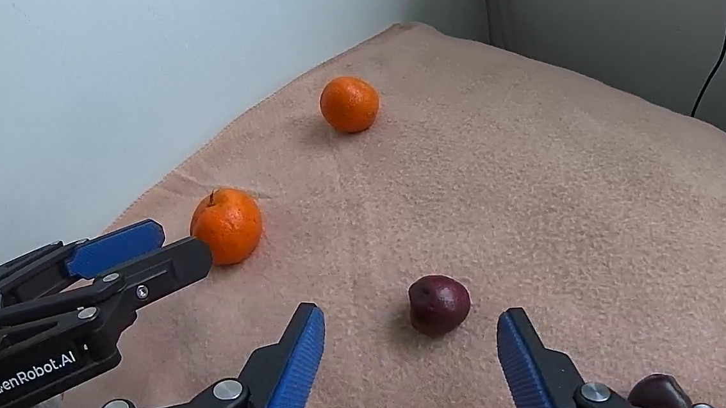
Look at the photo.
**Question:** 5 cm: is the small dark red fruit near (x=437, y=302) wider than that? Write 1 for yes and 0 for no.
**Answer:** 0

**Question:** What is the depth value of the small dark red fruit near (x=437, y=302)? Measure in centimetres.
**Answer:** ~14.5 cm

